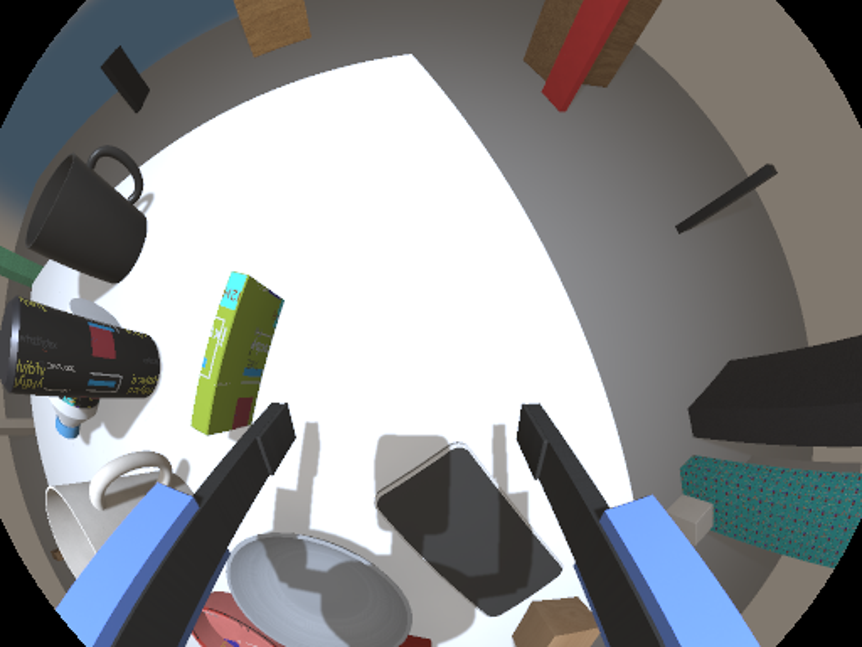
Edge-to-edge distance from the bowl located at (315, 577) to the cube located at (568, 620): 95 mm
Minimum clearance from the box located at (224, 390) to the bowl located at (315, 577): 65 mm
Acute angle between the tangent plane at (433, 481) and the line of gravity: 90 degrees
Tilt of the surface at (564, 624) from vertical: 1 degree
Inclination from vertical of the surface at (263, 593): 50 degrees
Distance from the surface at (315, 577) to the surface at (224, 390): 145 mm
